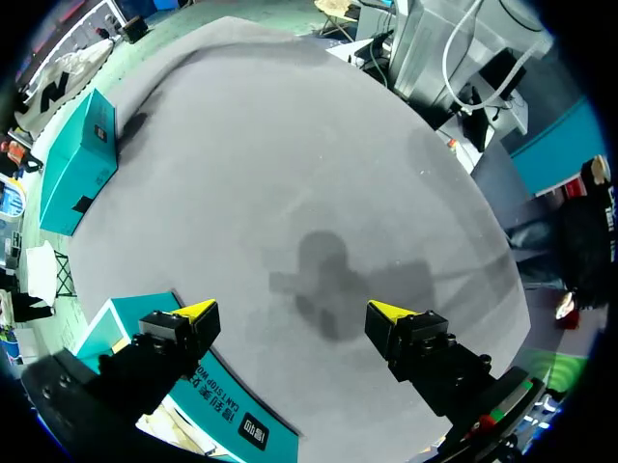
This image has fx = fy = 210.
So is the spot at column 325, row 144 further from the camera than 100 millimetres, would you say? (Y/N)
Y
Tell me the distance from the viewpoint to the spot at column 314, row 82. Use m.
About 0.364 metres
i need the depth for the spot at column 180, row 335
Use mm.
About 60 millimetres
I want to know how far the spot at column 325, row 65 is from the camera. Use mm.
About 377 millimetres
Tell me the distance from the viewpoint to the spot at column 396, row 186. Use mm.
About 317 millimetres
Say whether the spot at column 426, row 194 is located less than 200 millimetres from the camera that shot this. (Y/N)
N
